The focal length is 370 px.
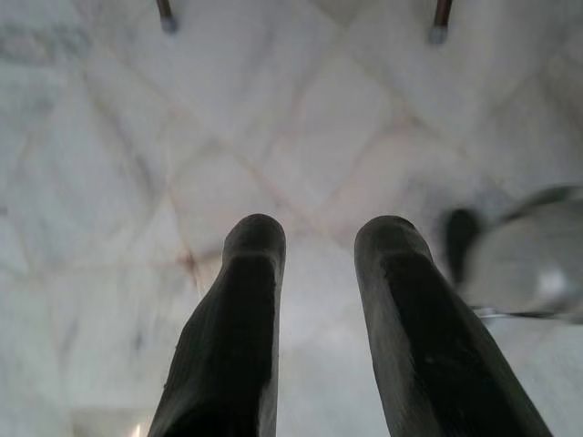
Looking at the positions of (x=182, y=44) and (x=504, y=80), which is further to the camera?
(x=182, y=44)

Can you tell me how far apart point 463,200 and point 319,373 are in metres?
0.379

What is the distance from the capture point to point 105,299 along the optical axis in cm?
73.9

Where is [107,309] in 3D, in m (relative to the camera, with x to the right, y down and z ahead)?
(-0.373, 0.182, 0.741)

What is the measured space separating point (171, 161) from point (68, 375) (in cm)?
52.3

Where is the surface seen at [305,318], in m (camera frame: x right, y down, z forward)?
(0.021, 0.174, 0.646)

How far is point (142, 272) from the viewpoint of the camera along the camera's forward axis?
0.710 metres

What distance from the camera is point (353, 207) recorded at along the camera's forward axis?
0.611 m

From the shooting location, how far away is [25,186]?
76.7cm

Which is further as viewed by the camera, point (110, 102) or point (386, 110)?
point (110, 102)

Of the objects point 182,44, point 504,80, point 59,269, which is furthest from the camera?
point 59,269

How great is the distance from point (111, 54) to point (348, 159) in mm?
475

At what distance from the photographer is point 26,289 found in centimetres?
79.0

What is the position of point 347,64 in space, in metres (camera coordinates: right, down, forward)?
(0.086, -0.245, 0.589)

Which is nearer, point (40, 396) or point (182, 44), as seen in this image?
point (182, 44)

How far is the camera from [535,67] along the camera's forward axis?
0.543 meters

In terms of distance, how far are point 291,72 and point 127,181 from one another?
1.190ft

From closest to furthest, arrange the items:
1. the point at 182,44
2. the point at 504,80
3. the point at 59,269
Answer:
the point at 504,80
the point at 182,44
the point at 59,269

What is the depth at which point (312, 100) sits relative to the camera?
1.986 ft

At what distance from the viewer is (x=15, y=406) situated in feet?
2.738

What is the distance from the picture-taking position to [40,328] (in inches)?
31.22

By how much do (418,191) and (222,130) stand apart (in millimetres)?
343

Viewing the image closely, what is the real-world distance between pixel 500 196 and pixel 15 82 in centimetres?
92.6
